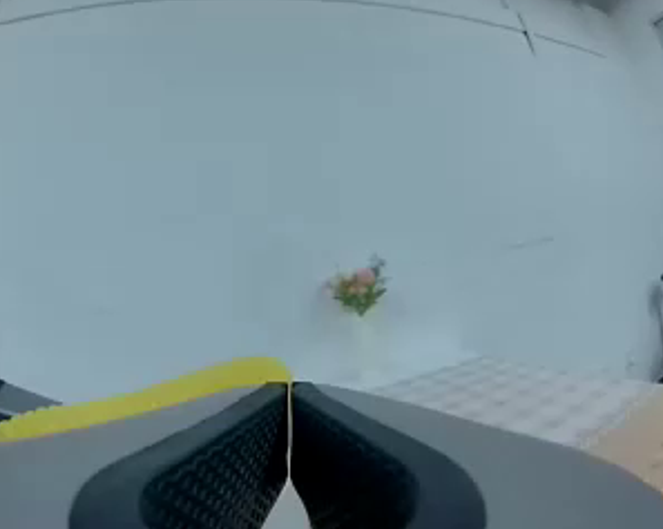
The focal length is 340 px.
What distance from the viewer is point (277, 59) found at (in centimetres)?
103.2

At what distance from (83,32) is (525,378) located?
1743mm

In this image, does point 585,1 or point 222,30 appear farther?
point 585,1

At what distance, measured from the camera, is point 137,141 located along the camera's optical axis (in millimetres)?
887

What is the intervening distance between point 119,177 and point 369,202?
790mm

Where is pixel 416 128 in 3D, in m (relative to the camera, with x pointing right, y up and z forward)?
(0.318, 0.490, 1.153)

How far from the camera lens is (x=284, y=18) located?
3.449 ft

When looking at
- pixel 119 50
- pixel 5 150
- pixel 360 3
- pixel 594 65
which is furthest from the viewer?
pixel 594 65

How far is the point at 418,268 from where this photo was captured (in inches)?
43.30

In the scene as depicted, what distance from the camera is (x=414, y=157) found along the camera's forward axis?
113.7 centimetres

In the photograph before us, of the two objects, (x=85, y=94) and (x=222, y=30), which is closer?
(x=85, y=94)

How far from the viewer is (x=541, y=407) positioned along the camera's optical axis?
0.626 meters

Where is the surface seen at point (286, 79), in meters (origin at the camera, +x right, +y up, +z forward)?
(-0.148, 0.634, 1.035)

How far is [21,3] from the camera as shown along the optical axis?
0.745 m

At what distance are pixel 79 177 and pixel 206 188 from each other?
15.90 inches

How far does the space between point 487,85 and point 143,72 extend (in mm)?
1378

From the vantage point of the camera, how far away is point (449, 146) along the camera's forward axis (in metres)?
1.182
